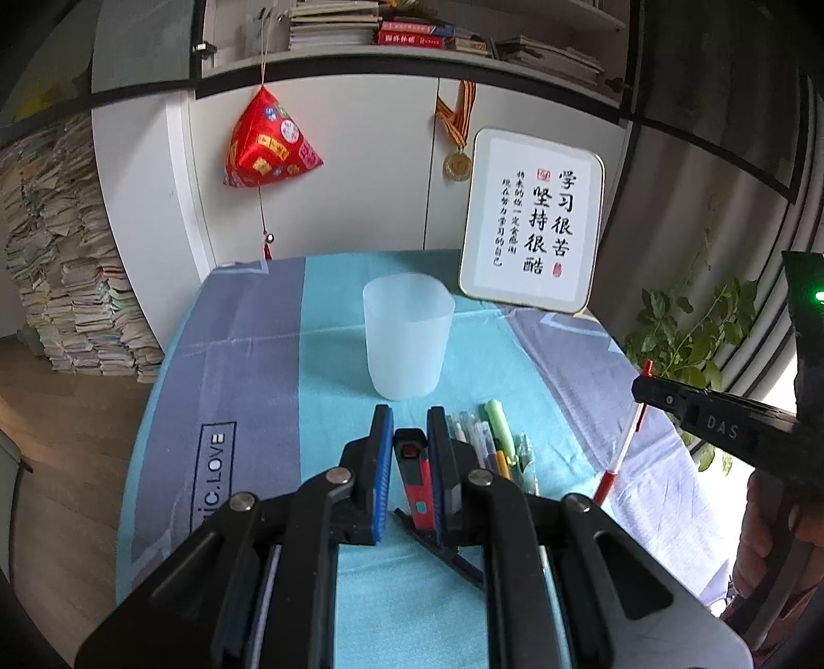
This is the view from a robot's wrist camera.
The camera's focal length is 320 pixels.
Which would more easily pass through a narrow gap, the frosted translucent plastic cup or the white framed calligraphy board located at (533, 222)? the frosted translucent plastic cup
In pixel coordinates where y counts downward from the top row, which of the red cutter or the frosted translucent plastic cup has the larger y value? the red cutter
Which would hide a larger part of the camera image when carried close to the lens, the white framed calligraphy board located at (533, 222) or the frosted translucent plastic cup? the white framed calligraphy board
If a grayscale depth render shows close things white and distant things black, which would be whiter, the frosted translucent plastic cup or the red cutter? the red cutter
